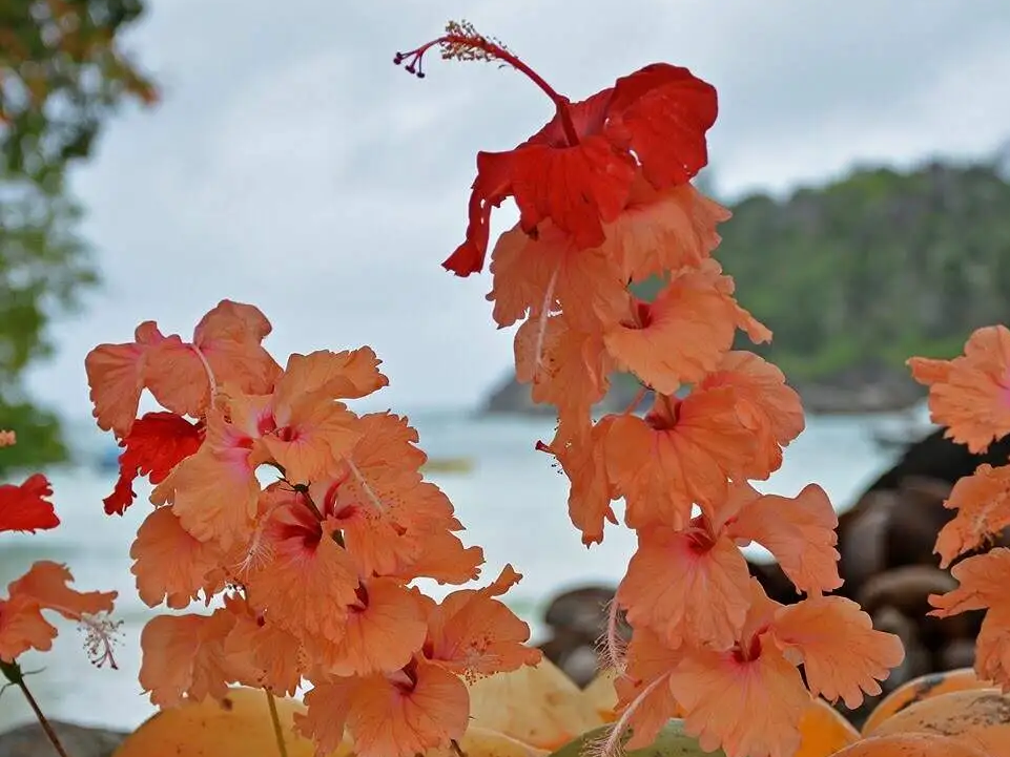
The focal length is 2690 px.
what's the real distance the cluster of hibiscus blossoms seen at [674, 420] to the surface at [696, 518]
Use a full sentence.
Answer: As the crow flies, the cluster of hibiscus blossoms seen at [674, 420] to the surface at [696, 518] is 0.06 m.
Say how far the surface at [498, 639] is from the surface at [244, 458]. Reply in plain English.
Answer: Straight-line distance, the surface at [498, 639] to the surface at [244, 458]: 0.19 m.
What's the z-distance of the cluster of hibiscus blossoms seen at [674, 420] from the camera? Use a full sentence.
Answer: The cluster of hibiscus blossoms seen at [674, 420] has a depth from the camera of 1.42 m.
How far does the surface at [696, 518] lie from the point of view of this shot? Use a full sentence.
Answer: Measured from the camera, the surface at [696, 518] is 1.44 m away.
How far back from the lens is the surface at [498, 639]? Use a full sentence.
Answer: The distance from the camera to the surface at [498, 639] is 1.57 m.
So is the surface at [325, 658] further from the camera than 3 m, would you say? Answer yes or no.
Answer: No.
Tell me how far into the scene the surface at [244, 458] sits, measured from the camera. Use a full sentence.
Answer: From the look of it, the surface at [244, 458] is 1.48 m from the camera.
